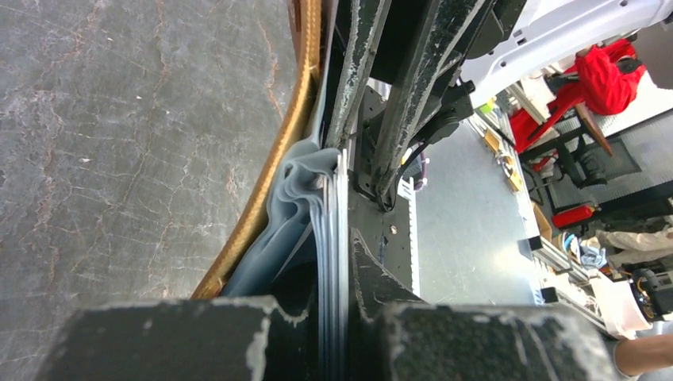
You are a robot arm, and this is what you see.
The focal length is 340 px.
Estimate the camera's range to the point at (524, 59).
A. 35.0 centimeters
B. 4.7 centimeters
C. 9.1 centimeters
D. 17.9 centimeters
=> A. 35.0 centimeters
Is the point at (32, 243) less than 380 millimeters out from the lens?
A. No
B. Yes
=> B. Yes
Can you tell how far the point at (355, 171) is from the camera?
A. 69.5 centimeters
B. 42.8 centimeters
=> B. 42.8 centimeters
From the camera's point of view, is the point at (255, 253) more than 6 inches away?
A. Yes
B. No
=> B. No
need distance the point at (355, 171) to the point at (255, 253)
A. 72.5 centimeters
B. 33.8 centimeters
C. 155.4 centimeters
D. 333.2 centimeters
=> B. 33.8 centimeters
